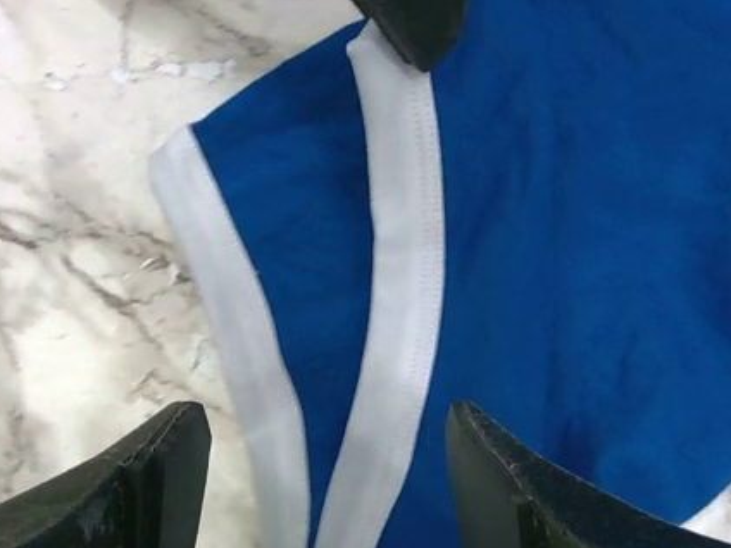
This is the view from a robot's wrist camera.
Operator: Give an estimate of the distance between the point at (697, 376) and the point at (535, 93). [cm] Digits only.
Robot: 9.0
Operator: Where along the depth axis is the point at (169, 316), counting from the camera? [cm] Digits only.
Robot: 21.4
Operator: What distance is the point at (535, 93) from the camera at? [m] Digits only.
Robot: 0.197
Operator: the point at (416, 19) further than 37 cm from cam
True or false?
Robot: false
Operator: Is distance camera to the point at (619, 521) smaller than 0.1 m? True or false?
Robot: true
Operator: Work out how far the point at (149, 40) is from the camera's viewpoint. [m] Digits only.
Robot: 0.237
